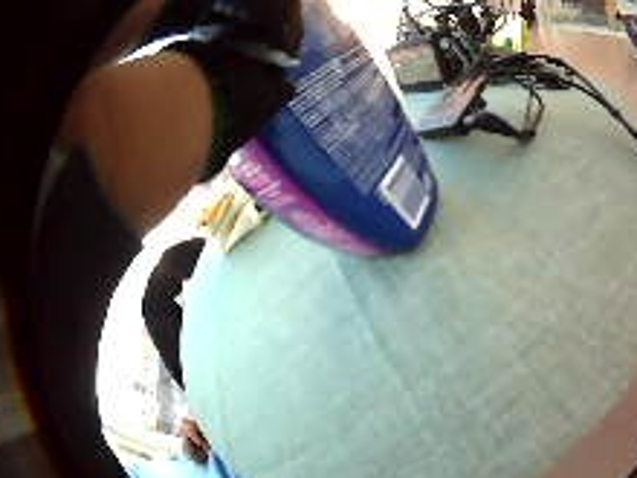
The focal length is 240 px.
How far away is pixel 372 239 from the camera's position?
0.136m

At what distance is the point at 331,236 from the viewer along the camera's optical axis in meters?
0.140

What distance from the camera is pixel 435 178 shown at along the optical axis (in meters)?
0.149

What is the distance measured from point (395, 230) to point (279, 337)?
0.116 metres

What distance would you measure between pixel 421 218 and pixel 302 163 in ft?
0.259

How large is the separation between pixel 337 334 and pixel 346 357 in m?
0.017

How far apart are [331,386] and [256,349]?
0.085 meters

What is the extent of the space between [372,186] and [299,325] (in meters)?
0.108

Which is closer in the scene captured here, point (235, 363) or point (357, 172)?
point (357, 172)

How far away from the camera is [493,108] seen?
7.03 inches

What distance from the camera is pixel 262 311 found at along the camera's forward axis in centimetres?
20.4

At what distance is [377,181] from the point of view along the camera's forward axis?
121 millimetres

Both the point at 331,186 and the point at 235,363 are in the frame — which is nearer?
the point at 331,186

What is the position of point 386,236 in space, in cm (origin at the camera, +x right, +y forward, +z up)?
(3.9, 13.4, 0.2)

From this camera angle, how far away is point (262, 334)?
7.34 inches

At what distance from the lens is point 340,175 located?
0.114 metres

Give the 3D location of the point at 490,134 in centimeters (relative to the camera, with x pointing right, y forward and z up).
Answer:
(13.7, 15.1, 9.5)

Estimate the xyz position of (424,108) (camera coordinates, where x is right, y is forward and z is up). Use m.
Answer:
(0.111, 0.236, 0.159)

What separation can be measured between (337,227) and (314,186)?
0.091 feet

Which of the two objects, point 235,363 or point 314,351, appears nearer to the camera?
point 314,351

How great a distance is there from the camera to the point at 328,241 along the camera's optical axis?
0.147m
